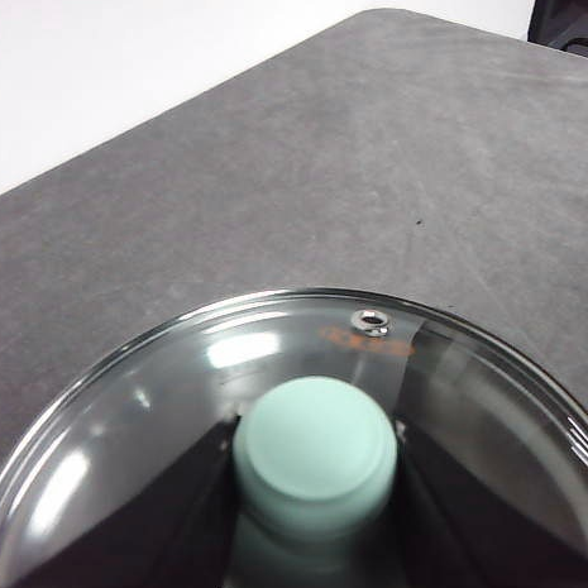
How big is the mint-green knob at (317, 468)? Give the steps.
Real size ≈ 2.9 cm
Opposite edges: (303, 378), (328, 537)
Apparent size = √((328 - 303)² + (537 - 378)²) = 161 px
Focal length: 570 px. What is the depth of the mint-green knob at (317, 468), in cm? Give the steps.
Distance = focal length · real size / apparent size = 570 · 2.9 / 161 = 10.3 cm
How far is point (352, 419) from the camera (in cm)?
10.7
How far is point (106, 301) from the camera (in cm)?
38.3
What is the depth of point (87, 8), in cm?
46.0
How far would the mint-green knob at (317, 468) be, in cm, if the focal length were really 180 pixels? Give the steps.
Distance = focal length · real size / apparent size = 180 · 2.9 / 161 = 3.2 cm
